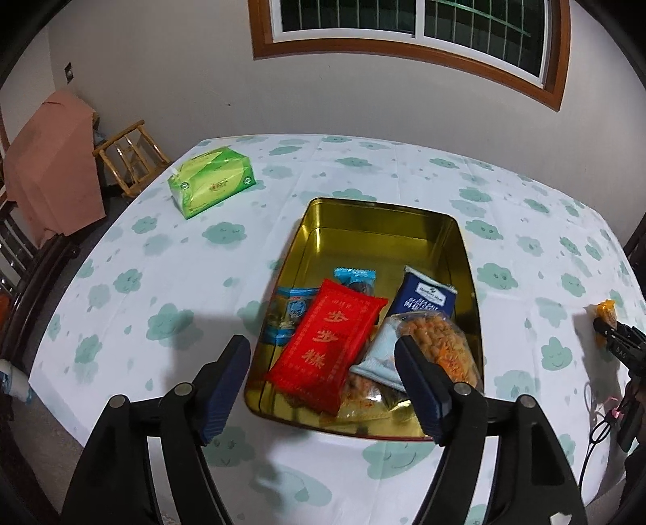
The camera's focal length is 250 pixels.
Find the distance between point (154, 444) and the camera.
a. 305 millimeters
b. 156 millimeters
b
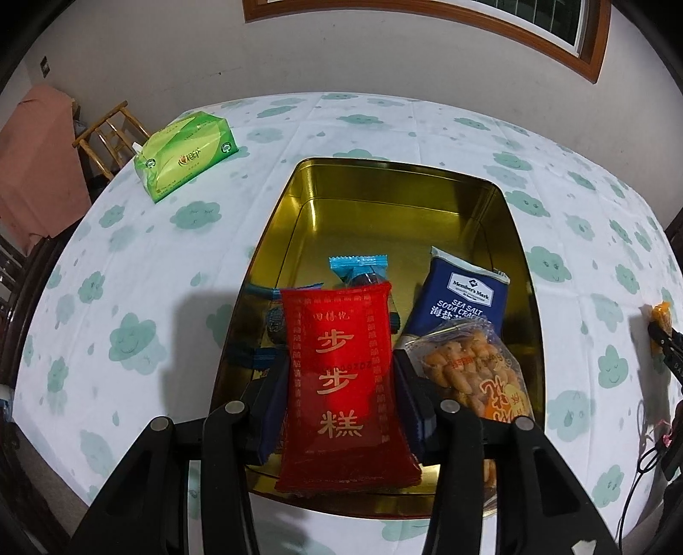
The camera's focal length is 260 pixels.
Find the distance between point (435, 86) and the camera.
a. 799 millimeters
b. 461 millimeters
a
